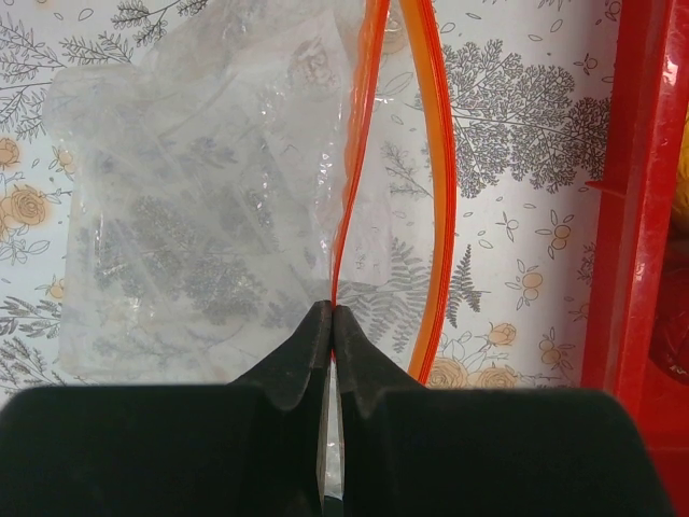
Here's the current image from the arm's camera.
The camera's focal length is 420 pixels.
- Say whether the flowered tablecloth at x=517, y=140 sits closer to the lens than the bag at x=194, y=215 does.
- yes
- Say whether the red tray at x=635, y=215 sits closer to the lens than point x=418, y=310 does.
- yes
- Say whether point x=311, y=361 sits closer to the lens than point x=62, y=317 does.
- yes
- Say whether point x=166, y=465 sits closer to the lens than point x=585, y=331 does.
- yes
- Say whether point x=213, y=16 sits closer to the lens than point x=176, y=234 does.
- yes
